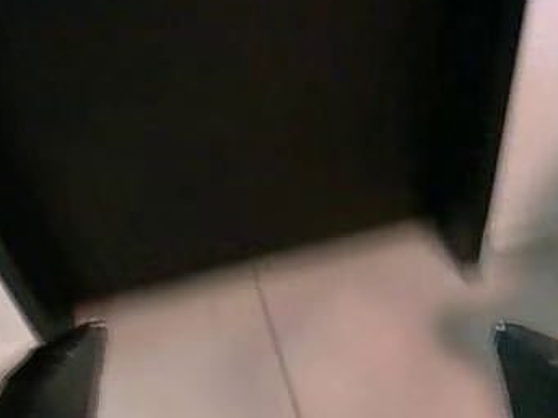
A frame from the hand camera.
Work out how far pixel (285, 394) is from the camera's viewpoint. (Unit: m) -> The camera is 1.028m from pixel (285, 394).
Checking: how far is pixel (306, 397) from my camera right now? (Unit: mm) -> The camera is 1019mm from pixel (306, 397).
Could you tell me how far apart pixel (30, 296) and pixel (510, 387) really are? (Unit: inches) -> Around 36.6in, point to point.
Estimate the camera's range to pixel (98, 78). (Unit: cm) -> Roughly 86.4cm.
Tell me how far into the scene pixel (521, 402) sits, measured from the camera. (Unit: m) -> Somewhere near 0.102m.
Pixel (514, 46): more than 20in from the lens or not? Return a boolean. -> true
